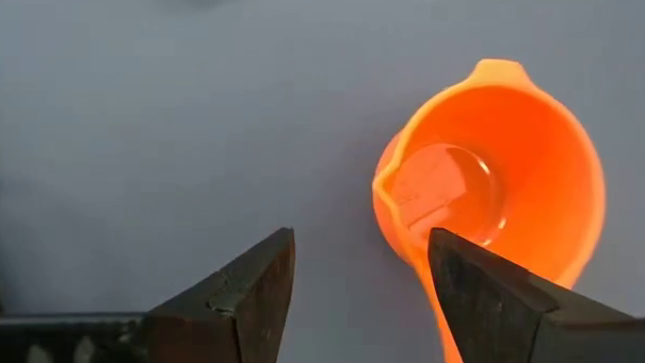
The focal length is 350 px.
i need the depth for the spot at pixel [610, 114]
roughly 21.5 cm
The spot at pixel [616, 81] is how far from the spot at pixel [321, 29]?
roughly 19.3 cm
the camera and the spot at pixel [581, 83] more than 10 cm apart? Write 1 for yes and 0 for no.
1
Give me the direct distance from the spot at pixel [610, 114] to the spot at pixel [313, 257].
roughly 20.9 cm
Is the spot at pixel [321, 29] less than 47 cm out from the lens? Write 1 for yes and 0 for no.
1
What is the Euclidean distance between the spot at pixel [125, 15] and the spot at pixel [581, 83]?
roughly 27.9 cm
